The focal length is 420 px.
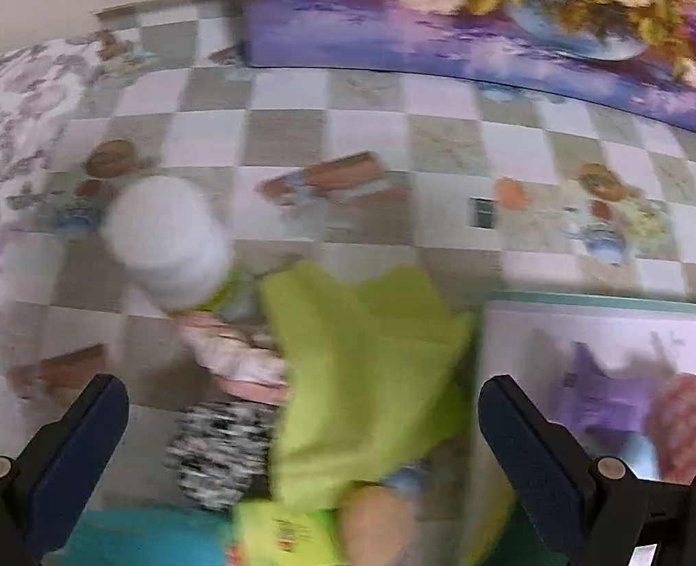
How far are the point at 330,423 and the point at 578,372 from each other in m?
0.156

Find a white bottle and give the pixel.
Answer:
[171,239]

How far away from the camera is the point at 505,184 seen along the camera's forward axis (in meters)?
0.314

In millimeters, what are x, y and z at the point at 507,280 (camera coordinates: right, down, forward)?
(114, -1, 286)

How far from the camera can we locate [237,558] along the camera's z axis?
0.185m

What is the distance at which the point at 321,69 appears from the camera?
1.144 ft

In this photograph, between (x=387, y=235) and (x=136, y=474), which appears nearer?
(x=136, y=474)

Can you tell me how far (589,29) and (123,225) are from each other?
414 millimetres

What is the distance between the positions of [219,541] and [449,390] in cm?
16.2

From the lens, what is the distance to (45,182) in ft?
0.970

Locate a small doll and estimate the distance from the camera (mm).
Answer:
[378,525], 198 mm

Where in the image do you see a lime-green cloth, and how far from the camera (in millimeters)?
[365,362], 221 millimeters

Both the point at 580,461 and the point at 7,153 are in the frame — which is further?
the point at 7,153

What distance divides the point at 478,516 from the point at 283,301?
0.586ft

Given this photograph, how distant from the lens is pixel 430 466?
0.241m

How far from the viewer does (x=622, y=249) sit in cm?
30.1

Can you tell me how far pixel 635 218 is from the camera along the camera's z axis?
0.313 m

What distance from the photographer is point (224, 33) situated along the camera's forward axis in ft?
1.160

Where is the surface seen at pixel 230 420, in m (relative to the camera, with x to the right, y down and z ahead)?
(-0.057, 0.070, 0.199)

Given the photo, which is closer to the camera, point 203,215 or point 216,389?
point 203,215
